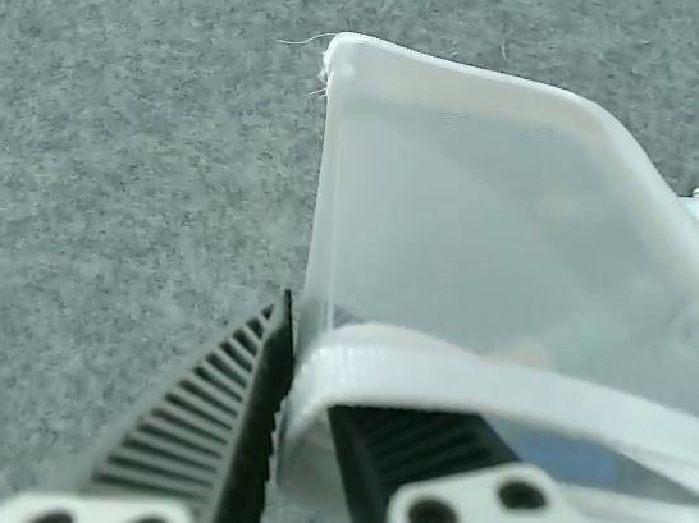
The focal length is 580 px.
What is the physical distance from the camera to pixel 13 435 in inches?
9.13

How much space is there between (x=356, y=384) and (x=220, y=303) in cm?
18.9

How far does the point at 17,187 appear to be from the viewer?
10.51 inches

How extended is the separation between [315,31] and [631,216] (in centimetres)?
19.7

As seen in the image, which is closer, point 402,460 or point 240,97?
point 402,460

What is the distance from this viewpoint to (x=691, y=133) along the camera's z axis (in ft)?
0.983

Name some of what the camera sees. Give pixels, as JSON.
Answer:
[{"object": "pouch", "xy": [484, 216]}]

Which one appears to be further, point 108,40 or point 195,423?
point 108,40

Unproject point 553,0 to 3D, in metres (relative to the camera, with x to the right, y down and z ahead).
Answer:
(0.119, -0.152, 0.333)

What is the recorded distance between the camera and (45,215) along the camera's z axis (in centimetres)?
26.4

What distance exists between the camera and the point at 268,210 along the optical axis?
0.895 ft

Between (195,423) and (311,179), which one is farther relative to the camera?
(311,179)

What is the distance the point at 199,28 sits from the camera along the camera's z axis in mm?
307

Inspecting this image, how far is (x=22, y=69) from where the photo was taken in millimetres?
288

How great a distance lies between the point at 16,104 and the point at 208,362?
0.854ft

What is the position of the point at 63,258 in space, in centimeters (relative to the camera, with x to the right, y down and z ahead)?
(-12.6, -0.1, 25.7)

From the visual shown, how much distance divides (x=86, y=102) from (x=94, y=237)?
72 mm

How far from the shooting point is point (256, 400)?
0.250ft
